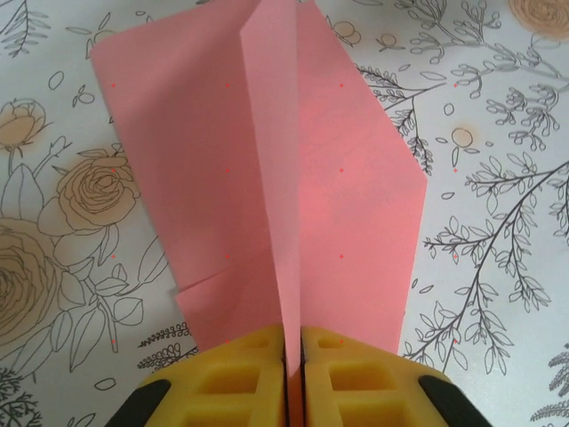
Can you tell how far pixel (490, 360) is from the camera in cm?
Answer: 11.3 centimetres
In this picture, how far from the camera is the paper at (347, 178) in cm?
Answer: 12.8 centimetres
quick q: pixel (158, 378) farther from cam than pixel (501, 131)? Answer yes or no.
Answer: no
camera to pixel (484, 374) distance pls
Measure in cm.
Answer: 11.1 centimetres
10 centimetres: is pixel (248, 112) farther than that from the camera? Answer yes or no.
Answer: yes
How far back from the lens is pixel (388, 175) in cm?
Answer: 13.1 centimetres
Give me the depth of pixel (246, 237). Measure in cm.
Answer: 11.6 centimetres
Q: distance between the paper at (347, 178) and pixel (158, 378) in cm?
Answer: 9.0 centimetres
